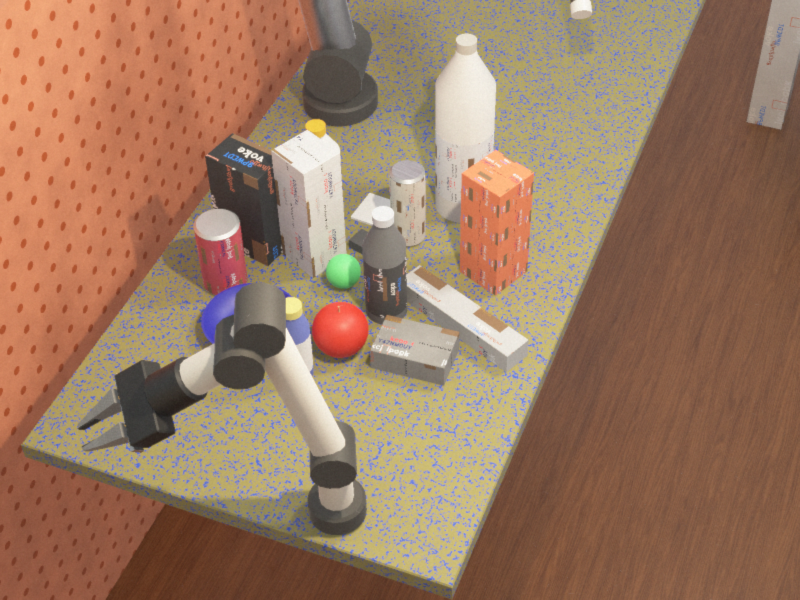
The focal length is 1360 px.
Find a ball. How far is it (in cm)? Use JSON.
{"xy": [343, 271], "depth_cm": 198.4}
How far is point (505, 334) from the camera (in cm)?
190.5
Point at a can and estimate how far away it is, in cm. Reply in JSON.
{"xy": [220, 250], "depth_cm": 194.2}
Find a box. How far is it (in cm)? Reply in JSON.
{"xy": [465, 319], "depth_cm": 192.6}
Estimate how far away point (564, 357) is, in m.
3.10
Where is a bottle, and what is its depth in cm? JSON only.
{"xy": [384, 268], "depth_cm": 188.6}
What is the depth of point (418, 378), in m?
1.89
